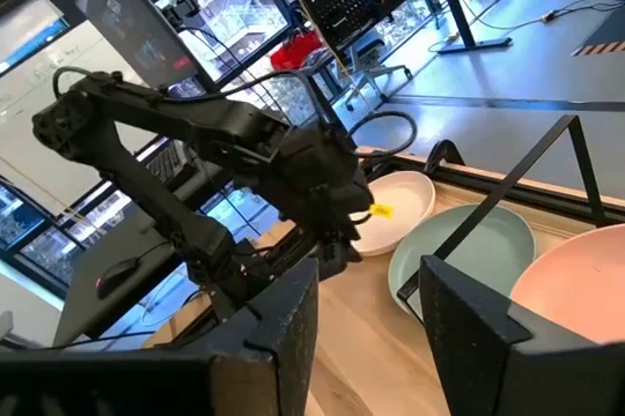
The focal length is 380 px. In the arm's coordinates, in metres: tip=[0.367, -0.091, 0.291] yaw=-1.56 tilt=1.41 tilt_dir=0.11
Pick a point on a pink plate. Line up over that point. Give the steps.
Pink plate: at (610, 284)
Where the gripper would land: below the image
Error right in the image ≈ 0.111 m
Error up in the image ≈ 0.159 m
Image right, in the arm's axes = (cos(yaw), sin(yaw)) = (cos(-1.56), sin(-1.56)) = (0.011, -1.000)
Image up, in the arm's axes = (-sin(yaw), cos(yaw)) = (1.000, 0.011)
Move = error right × image right + error up × image up = 0.111 × (0.011, -1.000) + 0.159 × (1.000, 0.011) = (0.160, -0.109) m
Target = tip + move = (0.367, -0.091) + (0.160, -0.109) = (0.527, -0.200) m
Distance to move = √(0.160² + (-0.109)²) = 0.194 m
Lined up before the move (within 0.02 m)? 0.194 ≥ 0.02, so no
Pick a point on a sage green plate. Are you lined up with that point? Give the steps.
Sage green plate: at (492, 255)
Where the gripper would land: below the image
Error right in the image ≈ 0.038 m
Error up in the image ≈ 0.286 m
Image right, in the arm's axes = (cos(yaw), sin(yaw)) = (cos(-1.56), sin(-1.56)) = (0.011, -1.000)
Image up, in the arm's axes = (-sin(yaw), cos(yaw)) = (1.000, 0.011)
Move = error right × image right + error up × image up = 0.038 × (0.011, -1.000) + 0.286 × (1.000, 0.011) = (0.286, -0.035) m
Target = tip + move = (0.367, -0.091) + (0.286, -0.035) = (0.653, -0.126) m
Distance to move = √(0.286² + (-0.035)²) = 0.288 m
Lined up (within 0.02 m)? 0.288 ≥ 0.02, so no
